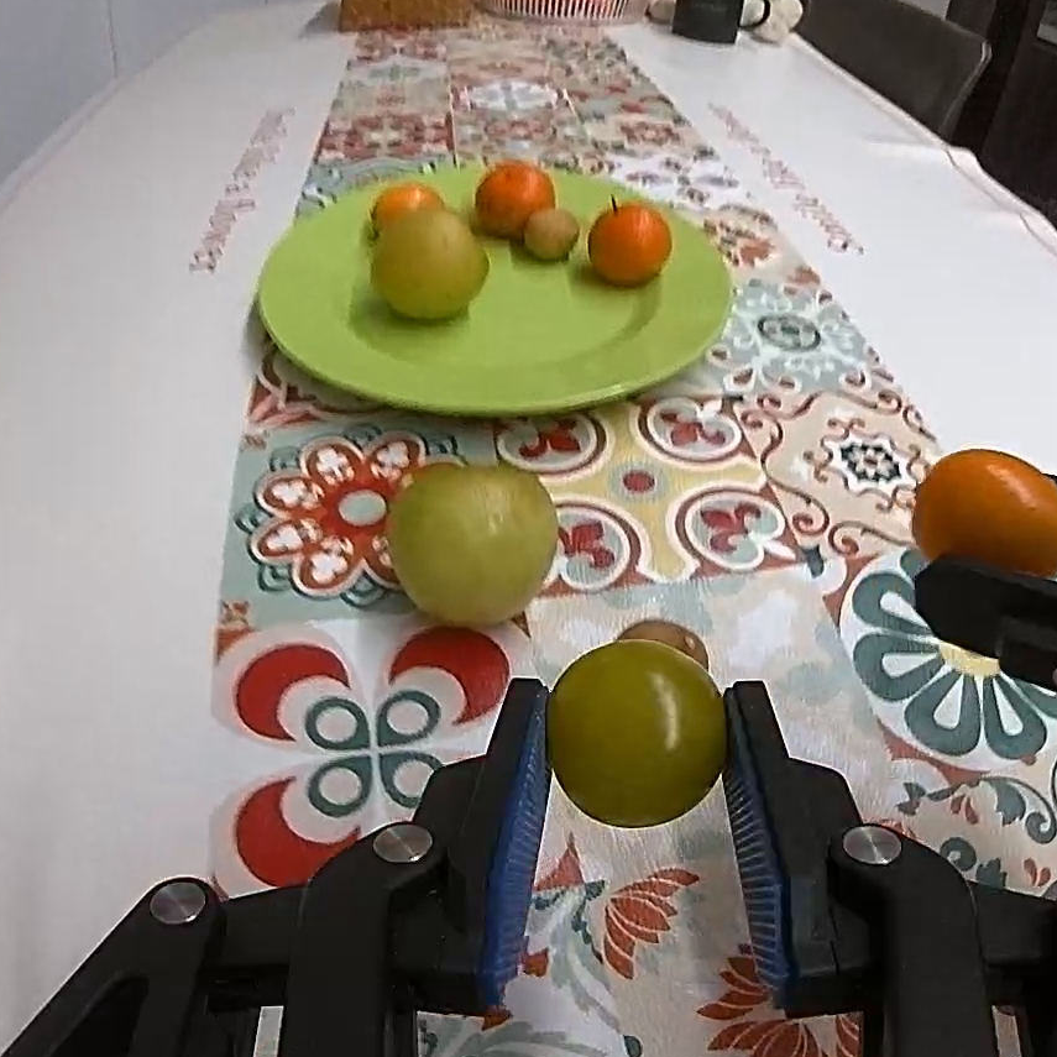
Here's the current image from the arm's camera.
Width-wise, the big pale green fruit at 475,543 comes in at 4.8 cm.
From the viewpoint of this photo, the green plate at 497,364 is 30.4 cm away.
Depth comparison of the small green fruit at 636,734 and the table at 27,438: the farther is the table.
The segment joining the small green fruit at 636,734 and the patterned runner at 522,104 has a length of 57.8 cm.
Looking at the patterned runner at 522,104 and the big pale green fruit at 475,543, the camera sits closer to the big pale green fruit.
